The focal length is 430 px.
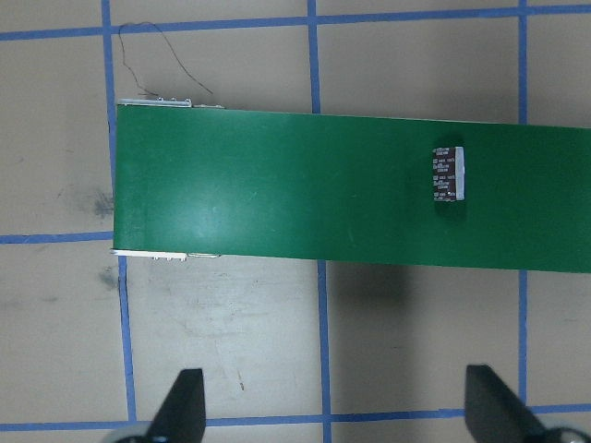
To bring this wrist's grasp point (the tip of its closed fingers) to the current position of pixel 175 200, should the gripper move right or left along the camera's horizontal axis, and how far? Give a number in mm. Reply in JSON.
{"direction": "left", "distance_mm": 140}

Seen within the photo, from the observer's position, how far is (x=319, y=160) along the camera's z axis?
1.447 ft

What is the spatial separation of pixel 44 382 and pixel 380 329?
0.42 m

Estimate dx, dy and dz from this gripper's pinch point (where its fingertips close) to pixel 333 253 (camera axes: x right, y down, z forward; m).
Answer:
(0.024, -0.025, 0.284)

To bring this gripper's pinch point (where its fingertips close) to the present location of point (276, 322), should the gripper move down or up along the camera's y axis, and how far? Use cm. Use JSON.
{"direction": "down", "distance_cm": 6.7}

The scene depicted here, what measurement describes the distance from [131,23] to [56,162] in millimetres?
190

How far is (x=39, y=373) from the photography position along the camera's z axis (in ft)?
1.75

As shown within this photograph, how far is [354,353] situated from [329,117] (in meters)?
0.29

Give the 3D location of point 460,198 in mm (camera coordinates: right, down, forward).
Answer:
(160, -22, 425)

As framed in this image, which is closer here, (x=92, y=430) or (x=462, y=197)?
(x=462, y=197)

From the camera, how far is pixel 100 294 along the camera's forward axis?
52.5 cm

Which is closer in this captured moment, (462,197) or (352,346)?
(462,197)

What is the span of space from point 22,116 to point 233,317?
13.84 inches

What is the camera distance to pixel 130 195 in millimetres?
445

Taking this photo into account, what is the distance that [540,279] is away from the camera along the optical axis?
518mm

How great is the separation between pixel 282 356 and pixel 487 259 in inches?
10.41

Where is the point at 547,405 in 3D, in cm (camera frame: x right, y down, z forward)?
(30.7, 23.0, 52.7)

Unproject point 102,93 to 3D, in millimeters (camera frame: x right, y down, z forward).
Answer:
(-235, -152, 511)

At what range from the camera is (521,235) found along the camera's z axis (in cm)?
44.3

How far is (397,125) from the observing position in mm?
439

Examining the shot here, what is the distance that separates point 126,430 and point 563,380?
1.799 feet

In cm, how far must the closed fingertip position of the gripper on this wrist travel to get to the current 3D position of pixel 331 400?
40.5

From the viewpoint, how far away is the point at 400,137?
44.0cm

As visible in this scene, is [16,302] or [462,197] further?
[16,302]

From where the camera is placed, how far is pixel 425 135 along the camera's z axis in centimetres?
43.9
